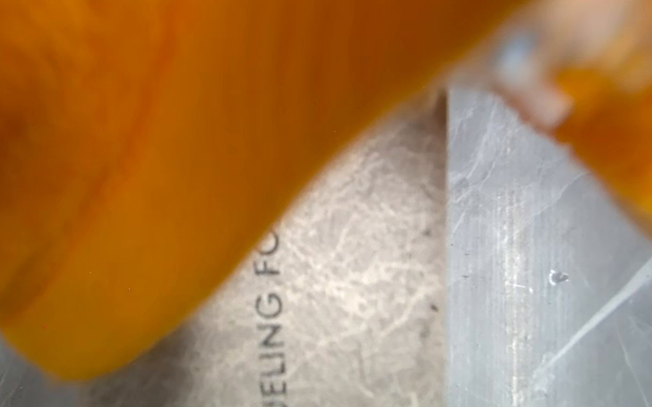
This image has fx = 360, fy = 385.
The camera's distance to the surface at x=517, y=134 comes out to 0.224 meters.
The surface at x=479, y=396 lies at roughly 0.205 meters from the camera.
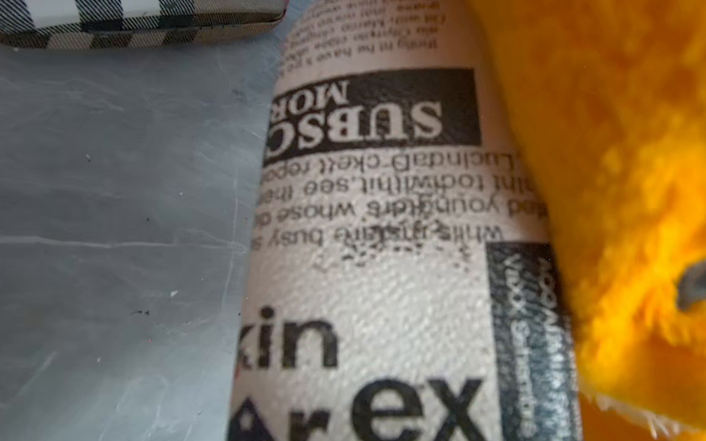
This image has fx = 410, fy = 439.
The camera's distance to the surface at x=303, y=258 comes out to 0.070 meters.
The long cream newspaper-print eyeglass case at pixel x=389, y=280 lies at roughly 0.065 meters from the camera.
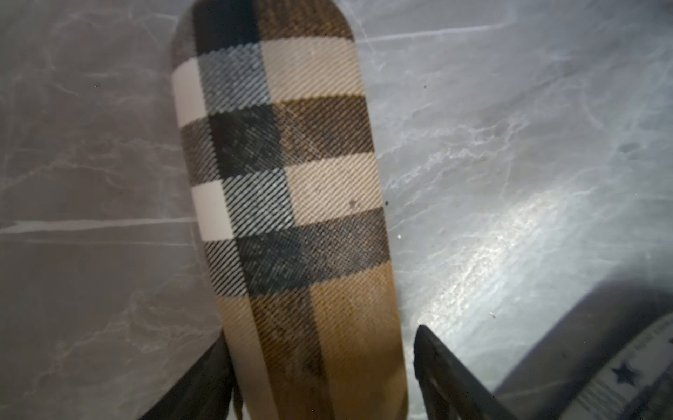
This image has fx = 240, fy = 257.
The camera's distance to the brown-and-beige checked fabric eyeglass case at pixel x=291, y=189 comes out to 0.065 meters.
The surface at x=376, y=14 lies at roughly 0.096 meters from the camera.
